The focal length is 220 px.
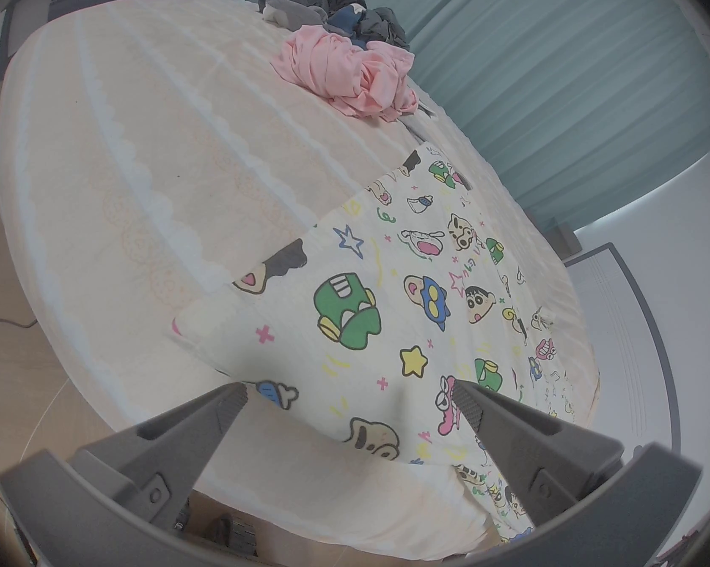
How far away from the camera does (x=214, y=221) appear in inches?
4.34

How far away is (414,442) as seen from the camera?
0.12 m

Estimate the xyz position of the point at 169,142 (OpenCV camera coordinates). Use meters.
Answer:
(-0.128, -0.097, 0.104)

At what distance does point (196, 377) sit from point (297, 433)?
0.192 ft

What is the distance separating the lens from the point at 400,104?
11.58 inches

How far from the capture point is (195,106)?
0.405 feet

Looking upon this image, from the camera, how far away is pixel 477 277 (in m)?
0.25

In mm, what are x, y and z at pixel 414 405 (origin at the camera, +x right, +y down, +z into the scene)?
(39, 81, 131)

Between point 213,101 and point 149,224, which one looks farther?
point 213,101

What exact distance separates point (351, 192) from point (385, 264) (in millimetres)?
78

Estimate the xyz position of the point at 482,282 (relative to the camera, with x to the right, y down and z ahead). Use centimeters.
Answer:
(15.8, 0.0, 25.0)

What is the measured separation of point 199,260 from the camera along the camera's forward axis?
0.10 m

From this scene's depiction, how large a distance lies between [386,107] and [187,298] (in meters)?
0.33

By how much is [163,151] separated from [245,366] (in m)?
0.15

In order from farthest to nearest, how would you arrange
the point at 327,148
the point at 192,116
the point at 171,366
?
the point at 327,148
the point at 192,116
the point at 171,366

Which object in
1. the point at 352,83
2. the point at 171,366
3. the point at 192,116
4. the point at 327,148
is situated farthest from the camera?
the point at 352,83

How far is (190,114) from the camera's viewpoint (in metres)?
0.12

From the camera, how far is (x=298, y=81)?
22.2 cm

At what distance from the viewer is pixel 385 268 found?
16.2cm

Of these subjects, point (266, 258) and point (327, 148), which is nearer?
point (266, 258)

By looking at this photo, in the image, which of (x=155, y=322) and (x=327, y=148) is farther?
(x=327, y=148)

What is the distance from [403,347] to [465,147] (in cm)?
90.9

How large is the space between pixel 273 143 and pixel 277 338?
0.16 meters
